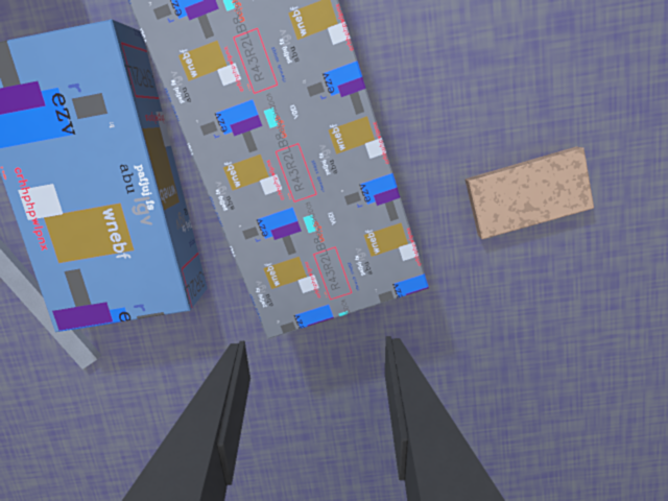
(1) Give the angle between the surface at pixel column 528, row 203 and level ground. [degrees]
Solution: 0°.
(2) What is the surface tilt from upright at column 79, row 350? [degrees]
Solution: 89°.
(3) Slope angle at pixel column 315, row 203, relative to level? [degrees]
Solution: 0°.
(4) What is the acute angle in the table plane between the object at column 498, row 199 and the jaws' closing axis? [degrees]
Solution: 15°.
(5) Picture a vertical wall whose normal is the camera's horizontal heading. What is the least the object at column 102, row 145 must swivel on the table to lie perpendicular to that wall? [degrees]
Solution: 14°.
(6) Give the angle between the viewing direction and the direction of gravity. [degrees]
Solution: 15°.
